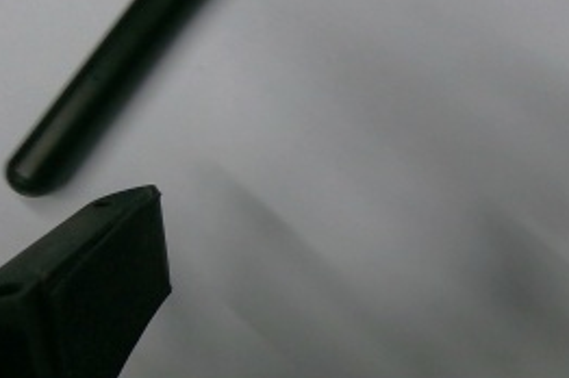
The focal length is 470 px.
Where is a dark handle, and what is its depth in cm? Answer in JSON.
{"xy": [44, 161], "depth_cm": 10.6}
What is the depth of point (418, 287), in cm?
11.6
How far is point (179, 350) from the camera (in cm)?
11.4
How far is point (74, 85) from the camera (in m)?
0.107
